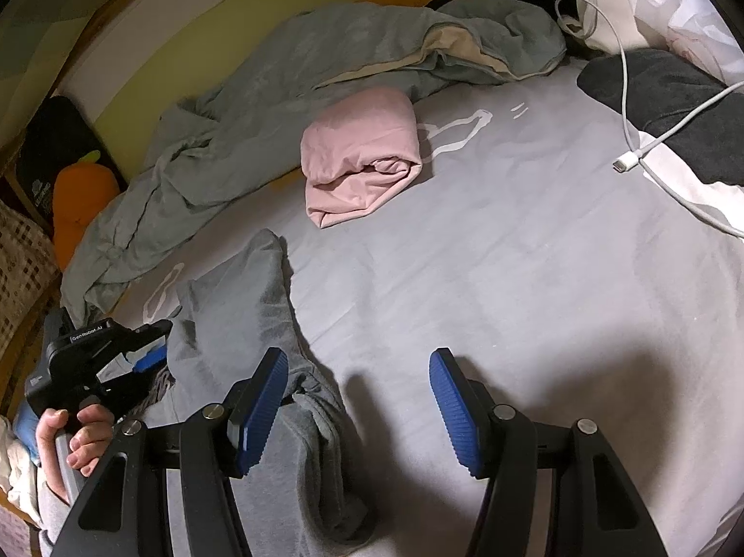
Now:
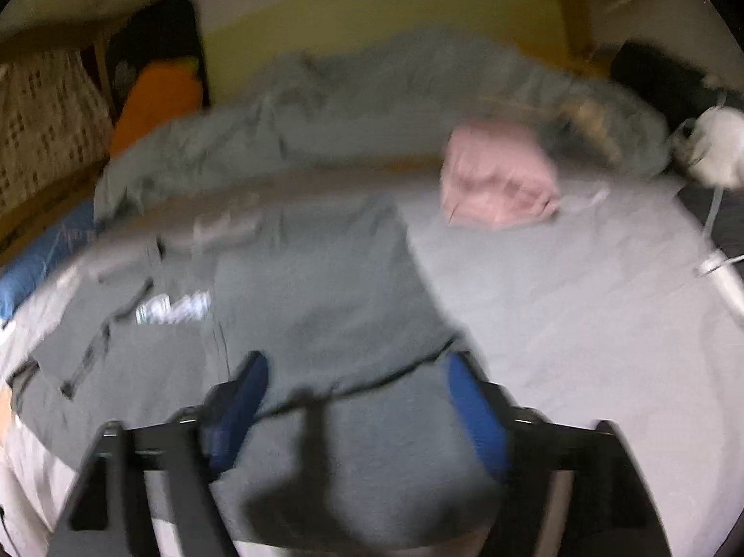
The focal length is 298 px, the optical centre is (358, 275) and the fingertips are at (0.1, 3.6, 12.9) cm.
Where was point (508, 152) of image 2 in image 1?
[357, 130]
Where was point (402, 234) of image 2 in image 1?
[277, 265]
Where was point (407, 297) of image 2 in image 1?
[274, 338]
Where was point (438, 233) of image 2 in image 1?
[308, 248]
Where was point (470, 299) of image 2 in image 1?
[325, 321]
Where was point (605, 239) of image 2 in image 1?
[488, 177]
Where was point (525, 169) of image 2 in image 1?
[375, 143]
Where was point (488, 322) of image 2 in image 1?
[344, 342]
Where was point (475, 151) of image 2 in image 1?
[324, 146]
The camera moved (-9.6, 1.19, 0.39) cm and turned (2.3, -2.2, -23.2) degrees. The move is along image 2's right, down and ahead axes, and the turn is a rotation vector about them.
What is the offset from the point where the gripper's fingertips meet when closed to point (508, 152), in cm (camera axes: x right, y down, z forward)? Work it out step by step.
In image 1: (357, 130)
Lens distortion: too large to triangulate
Depth ~ 26.8 cm
Right of the camera ~ 15.9 cm
Down from the camera ~ -13.2 cm
Offset = (right, down, depth) - fingertips = (15.9, -13.2, 26.8) - (0.1, 3.6, 12.9) = (15.8, -16.8, 13.9) cm
Would closing now pinch that exact spot? no
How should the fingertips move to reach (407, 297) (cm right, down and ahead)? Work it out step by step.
In image 1: (274, 338)
Lens distortion: small
Corrected for the turn = (274, 338) rotated by (-2.3, 2.2, 23.2) degrees = (265, 314)
Shift in x = 265 - 407 = -142 px
Pixels from centre = 265 - 358 = -93 px
Depth = (focal length * move right - pixels from centre * move ahead) / shift = (298 * (-9.6) - (-93) * 0.39) / (-142) = (-2860.8 - (-36.27)) / (-142) = -2824.53 / (-142) = 19.9 cm
Right of the camera = (x - centre x) * depth / focal length = (407 - 358) * 19.9 / 298 = 3.3 cm
Down from the camera = (y - centre y) * depth / focal length = (297 - 275) * 19.9 / 298 = 1.5 cm
Offset = (right, down, depth) - fingertips = (3.3, 1.5, 19.9) - (0.1, 3.6, 12.9) = (3.2, -2.1, 7.0) cm
Would closing now pinch that exact spot? no
